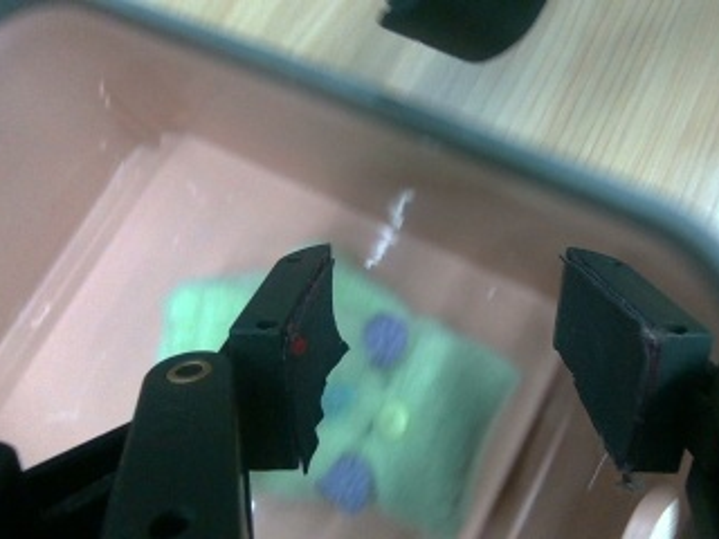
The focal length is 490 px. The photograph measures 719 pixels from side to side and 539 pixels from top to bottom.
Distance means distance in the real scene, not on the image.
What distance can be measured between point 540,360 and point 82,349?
7.78 inches

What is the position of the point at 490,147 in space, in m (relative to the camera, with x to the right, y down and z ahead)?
(0.032, -0.030, 0.116)

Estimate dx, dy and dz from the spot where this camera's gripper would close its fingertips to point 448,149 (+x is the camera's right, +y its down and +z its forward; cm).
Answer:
(0.3, -3.8, 1.1)

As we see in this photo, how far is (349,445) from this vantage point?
14.9 centimetres

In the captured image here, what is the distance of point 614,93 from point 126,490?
222 millimetres

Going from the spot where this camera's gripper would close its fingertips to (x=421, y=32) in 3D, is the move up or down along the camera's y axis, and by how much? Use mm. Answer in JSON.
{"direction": "up", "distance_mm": 45}

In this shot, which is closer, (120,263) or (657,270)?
(657,270)

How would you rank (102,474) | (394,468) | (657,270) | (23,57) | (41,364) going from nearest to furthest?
(102,474) → (657,270) → (394,468) → (23,57) → (41,364)

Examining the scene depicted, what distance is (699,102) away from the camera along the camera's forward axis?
189mm

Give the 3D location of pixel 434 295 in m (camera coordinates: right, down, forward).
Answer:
(0.031, 0.010, 0.194)

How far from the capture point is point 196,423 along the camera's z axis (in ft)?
0.206

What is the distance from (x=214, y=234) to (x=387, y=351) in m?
0.114

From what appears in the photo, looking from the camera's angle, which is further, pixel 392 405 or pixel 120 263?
pixel 120 263

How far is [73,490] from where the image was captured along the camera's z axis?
0.222 ft

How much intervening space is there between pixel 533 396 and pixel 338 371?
0.074m

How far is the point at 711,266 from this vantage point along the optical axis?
96 mm

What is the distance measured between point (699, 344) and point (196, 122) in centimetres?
22.1

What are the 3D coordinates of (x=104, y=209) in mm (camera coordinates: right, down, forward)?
(-123, -29, 248)

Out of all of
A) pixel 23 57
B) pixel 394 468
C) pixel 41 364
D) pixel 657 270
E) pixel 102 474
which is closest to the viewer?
pixel 102 474

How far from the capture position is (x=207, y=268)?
8.83 inches

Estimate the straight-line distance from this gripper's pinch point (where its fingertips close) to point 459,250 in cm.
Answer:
8.5

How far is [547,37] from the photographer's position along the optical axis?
0.708 feet

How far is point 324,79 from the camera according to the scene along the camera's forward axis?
0.438 feet

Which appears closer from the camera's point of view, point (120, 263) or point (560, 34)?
point (560, 34)

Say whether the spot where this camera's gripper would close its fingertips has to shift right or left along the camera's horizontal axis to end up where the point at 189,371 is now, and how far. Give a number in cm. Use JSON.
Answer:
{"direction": "left", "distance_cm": 4.5}

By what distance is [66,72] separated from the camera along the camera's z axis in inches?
8.17

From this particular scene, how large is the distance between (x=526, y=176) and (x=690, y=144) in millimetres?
120
